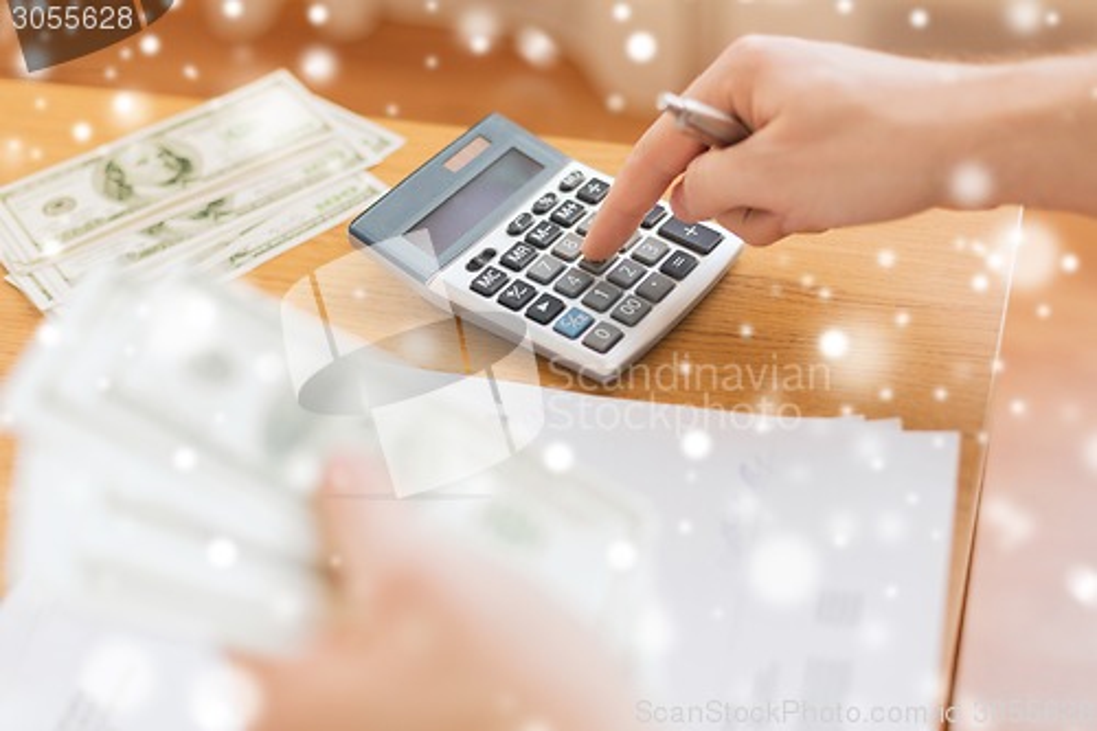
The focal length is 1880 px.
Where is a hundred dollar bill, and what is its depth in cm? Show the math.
Position in the image: (194, 222)
Opposite edges: (27, 293), (356, 152)
Apparent size = sqrt((356 - 27)^2 + (293 - 152)^2) = 358 px
Actual size: about 14.6 cm
Distance = focal length * actual size / apparent size = 1880 * 14.6 / 358 = 76.7 cm
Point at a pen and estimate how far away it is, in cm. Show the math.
Position in the image: (703, 121)
Opposite edges: (659, 99), (744, 139)
Apparent size = sqrt((744 - 659)^2 + (139 - 99)^2) = 94 px
Actual size: about 3.5 cm
Distance = focal length * actual size / apparent size = 1880 * 3.5 / 94 = 70.0 cm
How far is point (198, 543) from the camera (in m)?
0.61
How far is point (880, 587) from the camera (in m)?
0.62
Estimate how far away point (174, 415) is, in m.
0.62
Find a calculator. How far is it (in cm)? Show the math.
Position in the image: (534, 251)
Opposite edges: (380, 198), (696, 304)
Apparent size = sqrt((696 - 380)^2 + (304 - 198)^2) = 333 px
Actual size: about 12.8 cm
Distance = focal length * actual size / apparent size = 1880 * 12.8 / 333 = 72.3 cm
